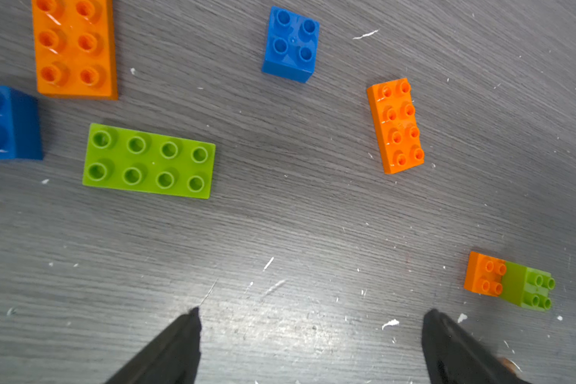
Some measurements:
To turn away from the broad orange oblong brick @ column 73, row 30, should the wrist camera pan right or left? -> right
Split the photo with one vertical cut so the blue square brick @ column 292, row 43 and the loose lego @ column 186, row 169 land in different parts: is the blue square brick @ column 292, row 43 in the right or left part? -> right
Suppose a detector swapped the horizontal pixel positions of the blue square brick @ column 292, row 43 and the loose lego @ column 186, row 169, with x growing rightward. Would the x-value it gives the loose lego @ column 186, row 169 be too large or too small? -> too large
